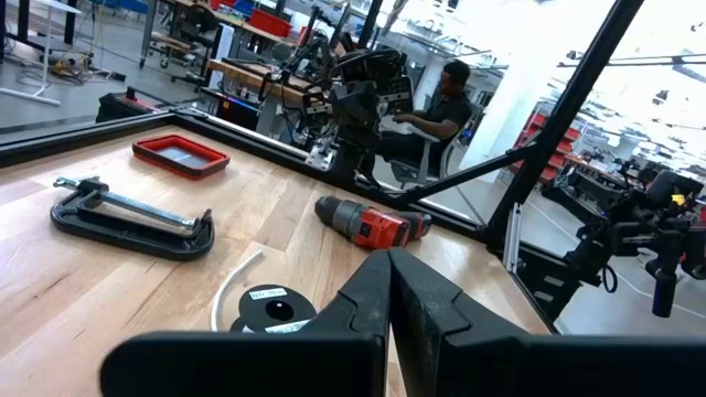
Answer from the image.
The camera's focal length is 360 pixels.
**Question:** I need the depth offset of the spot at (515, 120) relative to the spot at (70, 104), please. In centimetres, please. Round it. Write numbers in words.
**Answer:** one hundred ninety-six centimetres

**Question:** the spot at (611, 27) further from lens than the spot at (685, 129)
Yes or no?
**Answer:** no

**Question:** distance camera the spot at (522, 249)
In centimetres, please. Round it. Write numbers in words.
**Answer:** eighty-two centimetres

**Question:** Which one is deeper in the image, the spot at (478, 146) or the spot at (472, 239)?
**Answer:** the spot at (478, 146)

